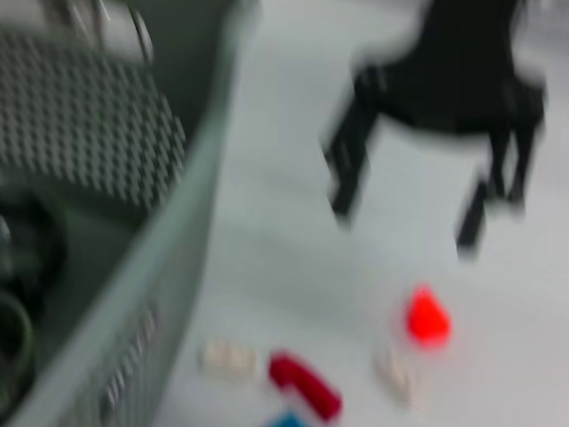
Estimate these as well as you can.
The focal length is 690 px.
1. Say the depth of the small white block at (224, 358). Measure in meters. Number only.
0.412
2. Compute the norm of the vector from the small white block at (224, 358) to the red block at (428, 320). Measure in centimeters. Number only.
13.7
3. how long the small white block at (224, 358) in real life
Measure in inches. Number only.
1.3
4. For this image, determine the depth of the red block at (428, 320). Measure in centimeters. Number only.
44.5
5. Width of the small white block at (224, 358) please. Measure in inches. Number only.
0.8
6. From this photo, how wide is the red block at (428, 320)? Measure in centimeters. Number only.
2.6
